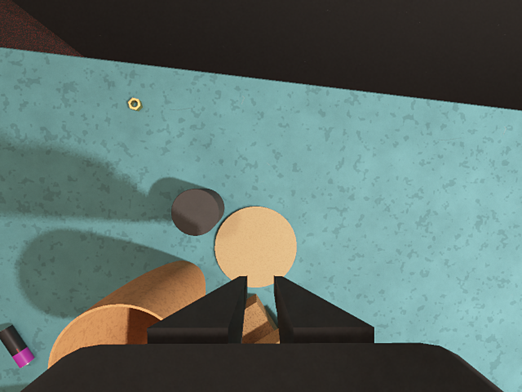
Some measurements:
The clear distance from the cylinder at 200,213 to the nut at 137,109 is 118 millimeters.
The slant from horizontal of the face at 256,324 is 0 deg.
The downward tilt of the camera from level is 86 deg.
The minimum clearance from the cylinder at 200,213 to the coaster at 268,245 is 5 millimeters.
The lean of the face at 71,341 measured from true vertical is 1 deg.
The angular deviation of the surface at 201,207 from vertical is 90 deg.
